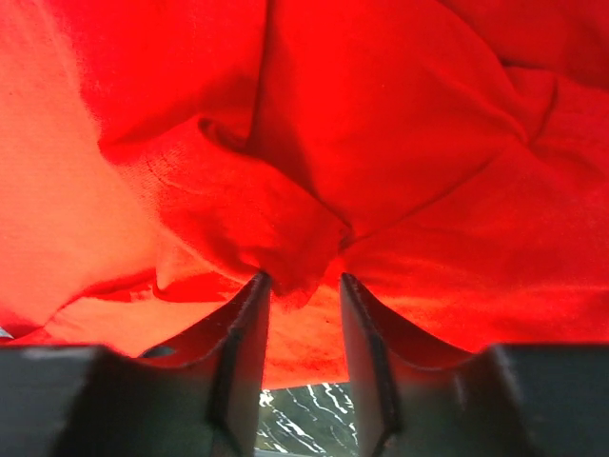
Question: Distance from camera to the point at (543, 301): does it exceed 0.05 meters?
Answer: Yes

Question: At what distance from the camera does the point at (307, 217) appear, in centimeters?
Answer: About 13.3 centimeters

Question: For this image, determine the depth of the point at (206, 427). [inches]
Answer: About 2.4 inches

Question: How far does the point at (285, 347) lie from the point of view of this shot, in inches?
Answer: About 8.3 inches

